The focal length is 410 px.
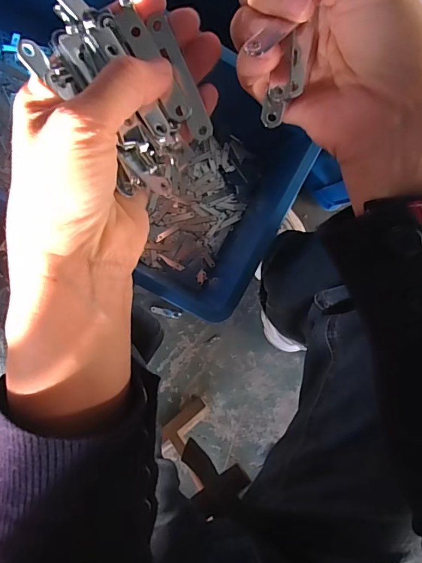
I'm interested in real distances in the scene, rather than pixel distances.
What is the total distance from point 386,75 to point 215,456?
712mm

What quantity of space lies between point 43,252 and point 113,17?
106 mm

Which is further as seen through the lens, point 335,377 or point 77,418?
point 335,377

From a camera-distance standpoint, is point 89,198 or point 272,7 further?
point 272,7

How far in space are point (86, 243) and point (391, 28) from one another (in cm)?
14.0

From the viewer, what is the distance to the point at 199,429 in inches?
29.04

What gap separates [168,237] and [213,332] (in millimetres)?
184

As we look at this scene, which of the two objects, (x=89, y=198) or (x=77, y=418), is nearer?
(x=89, y=198)

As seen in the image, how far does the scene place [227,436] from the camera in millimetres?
746

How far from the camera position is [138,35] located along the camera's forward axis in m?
0.178

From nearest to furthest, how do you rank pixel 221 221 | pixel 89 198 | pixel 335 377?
pixel 89 198, pixel 335 377, pixel 221 221

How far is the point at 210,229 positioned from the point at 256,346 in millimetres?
225

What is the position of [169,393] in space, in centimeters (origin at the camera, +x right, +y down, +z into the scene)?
(-7.4, 19.8, 73.0)

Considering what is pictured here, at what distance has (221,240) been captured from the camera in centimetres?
70.5

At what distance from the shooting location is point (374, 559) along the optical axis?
327 millimetres

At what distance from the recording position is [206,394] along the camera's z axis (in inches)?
29.04

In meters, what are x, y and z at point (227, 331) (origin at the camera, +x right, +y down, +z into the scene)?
(0.030, 0.089, 0.733)

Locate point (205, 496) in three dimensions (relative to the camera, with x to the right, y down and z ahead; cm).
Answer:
(-0.6, 25.2, 48.5)

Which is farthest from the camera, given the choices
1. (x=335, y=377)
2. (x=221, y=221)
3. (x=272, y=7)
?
(x=221, y=221)

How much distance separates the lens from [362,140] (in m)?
0.170

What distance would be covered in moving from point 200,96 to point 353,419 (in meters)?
0.251

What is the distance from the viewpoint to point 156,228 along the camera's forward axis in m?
0.685

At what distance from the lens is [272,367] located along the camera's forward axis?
2.450 ft
